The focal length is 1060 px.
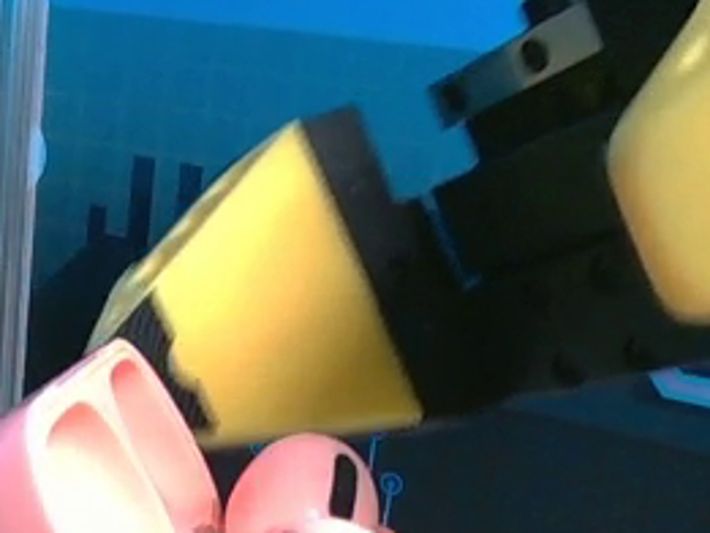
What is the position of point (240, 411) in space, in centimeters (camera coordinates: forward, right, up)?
(16.4, -1.8, -2.3)

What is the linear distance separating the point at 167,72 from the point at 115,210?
0.118 m

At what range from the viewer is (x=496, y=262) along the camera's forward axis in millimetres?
196

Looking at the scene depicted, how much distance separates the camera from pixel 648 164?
0.079m

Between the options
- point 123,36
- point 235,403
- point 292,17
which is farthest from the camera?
point 123,36

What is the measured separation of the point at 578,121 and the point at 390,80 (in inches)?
22.79

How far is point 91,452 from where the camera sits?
0.075 m

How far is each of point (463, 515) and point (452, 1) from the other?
0.361m

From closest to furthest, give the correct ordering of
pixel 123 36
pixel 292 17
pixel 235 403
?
pixel 235 403 → pixel 292 17 → pixel 123 36

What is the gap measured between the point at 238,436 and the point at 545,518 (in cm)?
61.7

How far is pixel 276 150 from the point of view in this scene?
181 millimetres

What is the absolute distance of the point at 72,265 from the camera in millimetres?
871

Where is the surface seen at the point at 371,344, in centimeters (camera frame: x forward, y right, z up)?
(18.4, 0.3, -1.4)

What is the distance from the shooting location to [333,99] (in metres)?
0.774

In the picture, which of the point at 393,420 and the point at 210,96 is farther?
the point at 210,96

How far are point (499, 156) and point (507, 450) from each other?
572 millimetres

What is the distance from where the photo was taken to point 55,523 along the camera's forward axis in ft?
0.195

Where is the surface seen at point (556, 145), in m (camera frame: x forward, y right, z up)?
(0.181, 0.033, 0.020)

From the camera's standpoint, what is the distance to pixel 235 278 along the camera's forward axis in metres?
0.170

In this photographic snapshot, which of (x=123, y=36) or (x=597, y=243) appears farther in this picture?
(x=123, y=36)

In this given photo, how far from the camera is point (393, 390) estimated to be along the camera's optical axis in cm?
18.5

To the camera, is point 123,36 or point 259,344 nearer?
point 259,344
